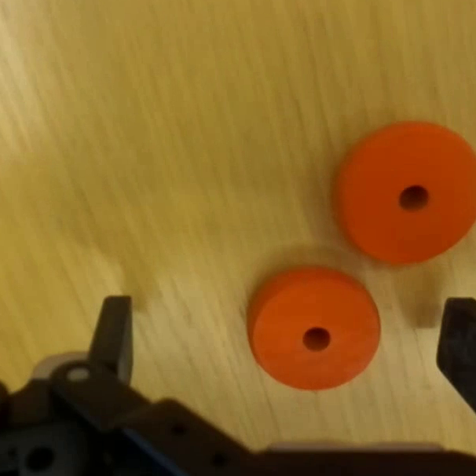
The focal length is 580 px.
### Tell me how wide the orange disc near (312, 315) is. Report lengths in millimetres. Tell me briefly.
Just about 36 mm.

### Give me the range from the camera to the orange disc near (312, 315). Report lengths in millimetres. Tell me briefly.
Around 159 mm.

